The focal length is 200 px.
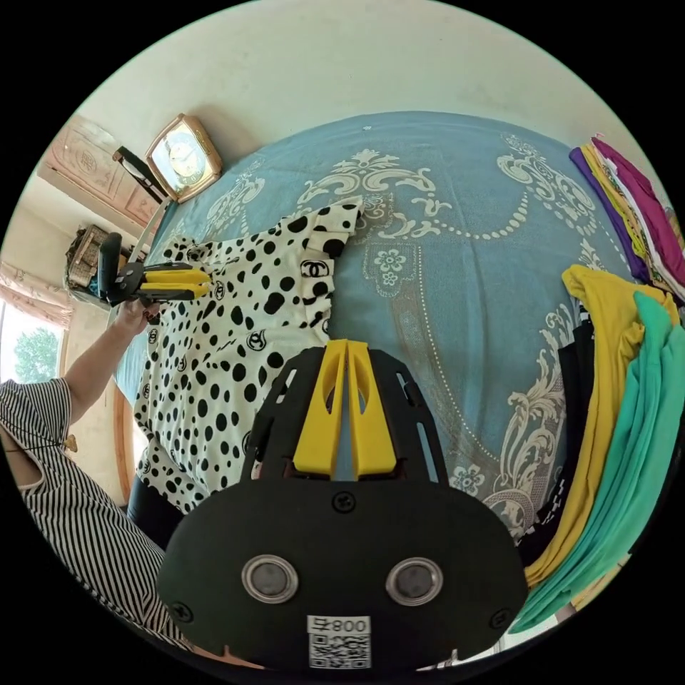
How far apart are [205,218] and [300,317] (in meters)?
0.632

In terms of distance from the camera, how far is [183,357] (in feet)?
1.137

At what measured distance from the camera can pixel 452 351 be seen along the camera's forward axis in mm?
203

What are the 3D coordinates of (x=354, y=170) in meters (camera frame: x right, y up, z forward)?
(0.021, 0.368, 0.316)

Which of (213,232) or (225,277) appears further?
(213,232)

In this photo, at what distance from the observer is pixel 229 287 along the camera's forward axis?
334 mm

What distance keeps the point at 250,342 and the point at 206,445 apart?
20.5 cm

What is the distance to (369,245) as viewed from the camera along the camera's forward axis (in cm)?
26.7

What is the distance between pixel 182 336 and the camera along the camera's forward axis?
37.3 cm

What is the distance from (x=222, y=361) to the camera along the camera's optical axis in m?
0.310

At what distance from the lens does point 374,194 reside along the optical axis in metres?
0.290

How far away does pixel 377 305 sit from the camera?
244mm

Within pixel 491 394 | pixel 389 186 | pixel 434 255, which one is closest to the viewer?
pixel 491 394

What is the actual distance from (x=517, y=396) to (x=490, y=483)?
10.3cm

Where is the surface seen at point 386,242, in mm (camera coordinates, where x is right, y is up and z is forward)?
(61, 154, 261)

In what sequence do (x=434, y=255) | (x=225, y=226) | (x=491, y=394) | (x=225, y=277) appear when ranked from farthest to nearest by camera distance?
(x=225, y=226) > (x=225, y=277) > (x=434, y=255) > (x=491, y=394)

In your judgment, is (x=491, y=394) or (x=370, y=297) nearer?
(x=491, y=394)

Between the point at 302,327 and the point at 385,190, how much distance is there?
0.286 m

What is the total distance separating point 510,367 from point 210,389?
45.2cm

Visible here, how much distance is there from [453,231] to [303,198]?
30.3 cm

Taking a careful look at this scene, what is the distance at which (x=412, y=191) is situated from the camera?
0.267 m

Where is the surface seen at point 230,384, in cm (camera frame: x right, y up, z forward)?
(-18.7, -5.8, 29.3)

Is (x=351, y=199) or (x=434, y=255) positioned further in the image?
(x=351, y=199)
